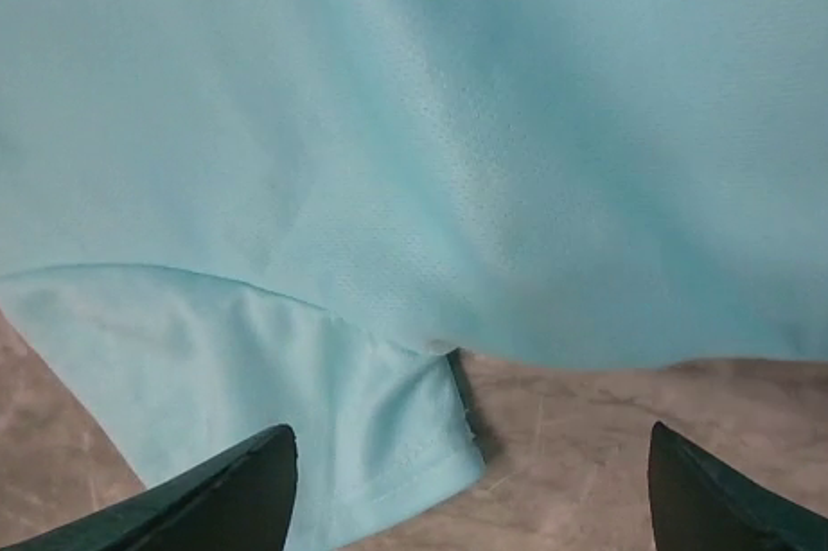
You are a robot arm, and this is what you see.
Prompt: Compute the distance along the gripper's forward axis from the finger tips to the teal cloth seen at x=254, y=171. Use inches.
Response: 3.1

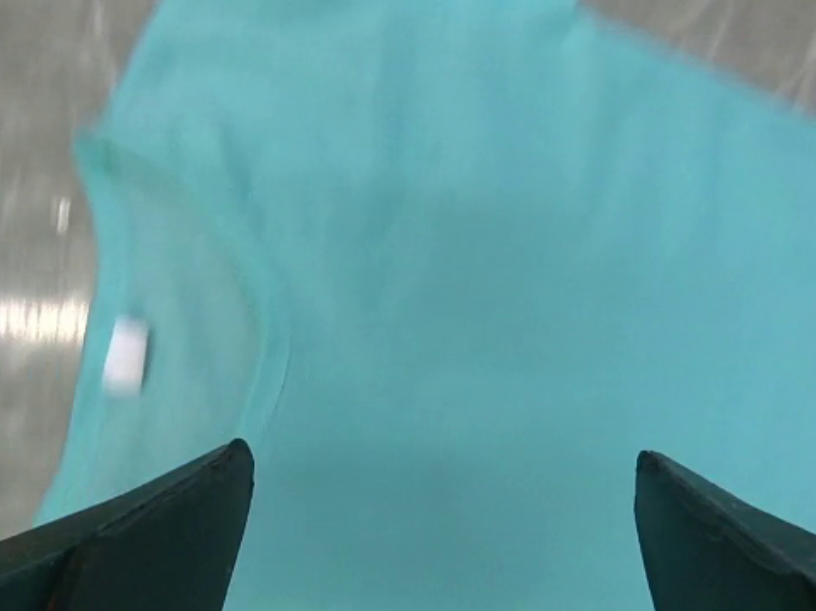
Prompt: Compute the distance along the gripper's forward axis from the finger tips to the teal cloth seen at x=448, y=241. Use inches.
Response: 8.0

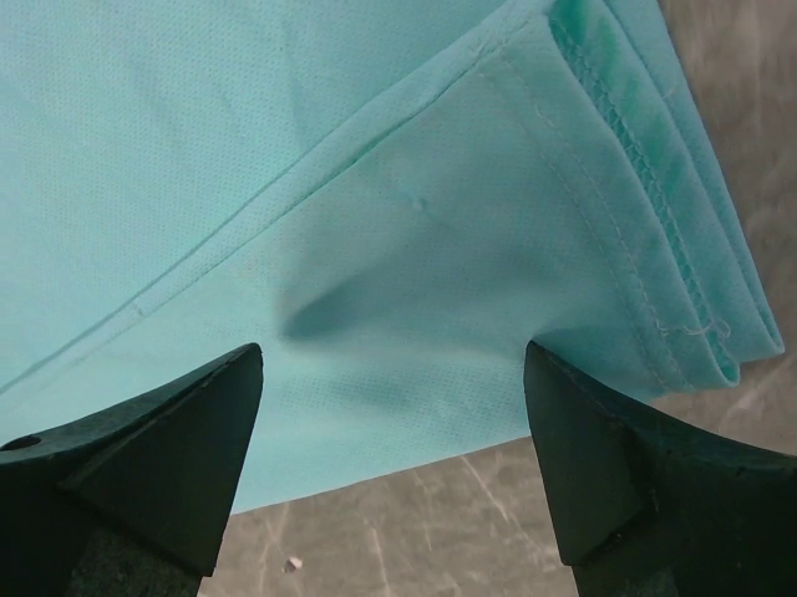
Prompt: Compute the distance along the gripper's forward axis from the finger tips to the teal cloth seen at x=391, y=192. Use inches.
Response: 1.1

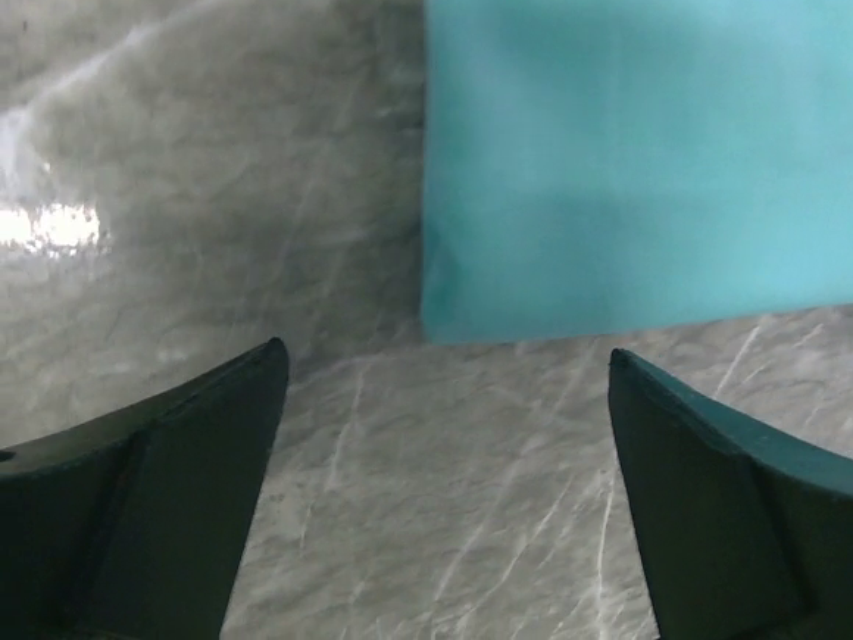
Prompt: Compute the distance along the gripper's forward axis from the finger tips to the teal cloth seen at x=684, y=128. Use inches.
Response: 2.5

